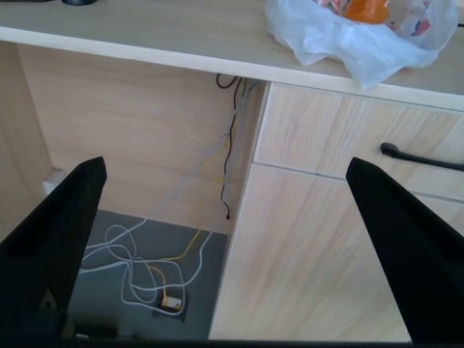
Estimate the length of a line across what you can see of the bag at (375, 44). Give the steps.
Real span ≈ 20.4 cm
Edges: (283, 44), (445, 44)
Apparent span = 445 − 283 = 162 px
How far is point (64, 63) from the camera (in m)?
0.995
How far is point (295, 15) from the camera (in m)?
0.397
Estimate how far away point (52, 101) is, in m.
1.101
